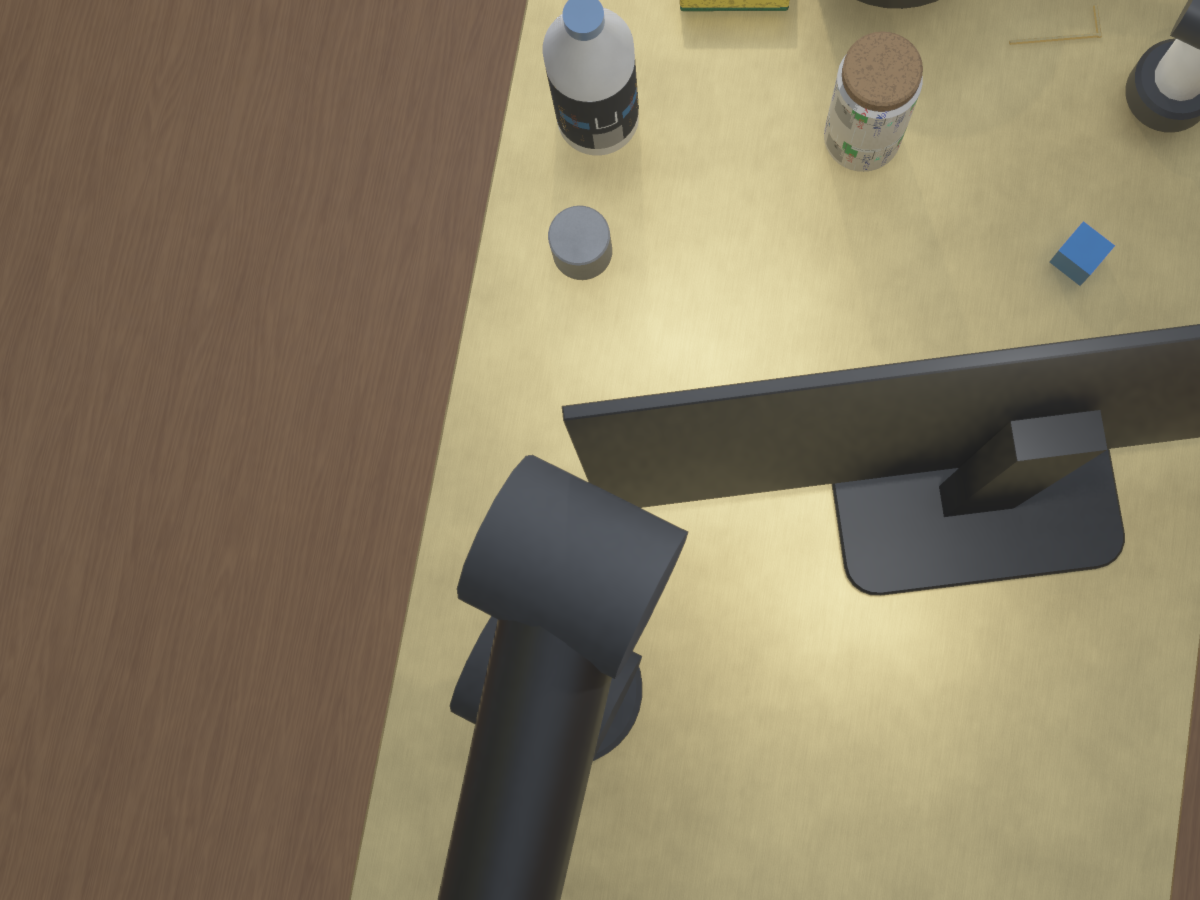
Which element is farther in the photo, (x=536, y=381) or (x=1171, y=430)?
(x=536, y=381)

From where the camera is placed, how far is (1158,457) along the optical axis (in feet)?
3.961

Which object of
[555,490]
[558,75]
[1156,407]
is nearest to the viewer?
[555,490]

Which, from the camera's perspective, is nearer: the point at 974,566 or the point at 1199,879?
the point at 974,566

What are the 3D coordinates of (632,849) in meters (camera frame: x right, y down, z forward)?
(0.025, 0.309, 1.178)

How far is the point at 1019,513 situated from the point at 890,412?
14.75 inches

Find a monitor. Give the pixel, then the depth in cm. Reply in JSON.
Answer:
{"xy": [919, 427], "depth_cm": 92.9}

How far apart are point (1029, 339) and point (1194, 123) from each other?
0.736 ft

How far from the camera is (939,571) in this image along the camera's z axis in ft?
3.909

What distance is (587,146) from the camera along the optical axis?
1.258 meters

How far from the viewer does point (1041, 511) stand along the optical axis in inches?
47.05

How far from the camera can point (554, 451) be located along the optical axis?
123.5 centimetres

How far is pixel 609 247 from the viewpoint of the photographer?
1.228 metres

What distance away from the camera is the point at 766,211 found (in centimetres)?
126.0

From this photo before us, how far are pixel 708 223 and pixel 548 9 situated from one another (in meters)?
0.235

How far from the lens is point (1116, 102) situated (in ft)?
4.132

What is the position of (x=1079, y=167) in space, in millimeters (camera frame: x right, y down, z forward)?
(394, -232, 1252)

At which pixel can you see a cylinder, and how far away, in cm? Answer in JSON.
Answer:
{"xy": [580, 242], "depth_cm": 121.7}

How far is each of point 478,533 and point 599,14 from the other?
0.463 metres
